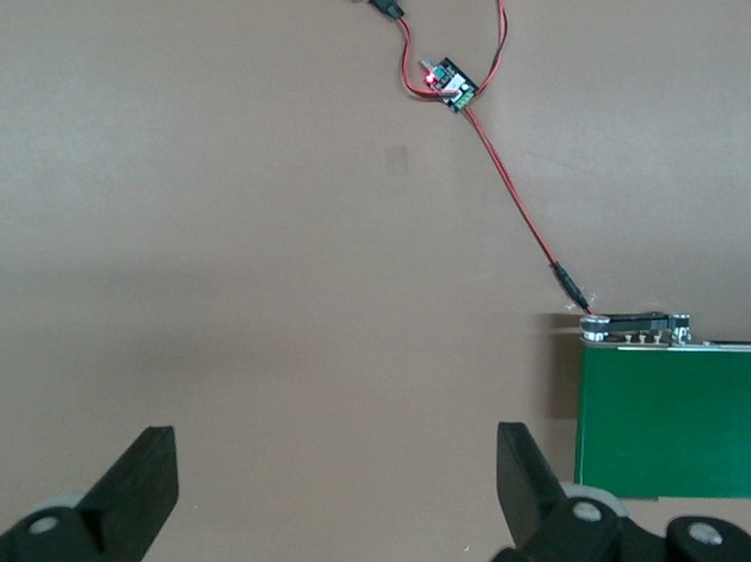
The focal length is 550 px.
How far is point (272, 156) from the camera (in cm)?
57.3
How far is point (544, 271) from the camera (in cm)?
58.7
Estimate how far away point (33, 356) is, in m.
0.58
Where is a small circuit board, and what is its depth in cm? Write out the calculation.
Location: (446, 77)
Edge pixels: (425, 61), (468, 101)
Size in pixels = √((468 - 425)² + (101 - 61)²) = 59 px
Real size ≈ 6.2 cm
Depth = focal length × real size / size in pixels = 550 × 6.2 / 59 = 57.8 cm
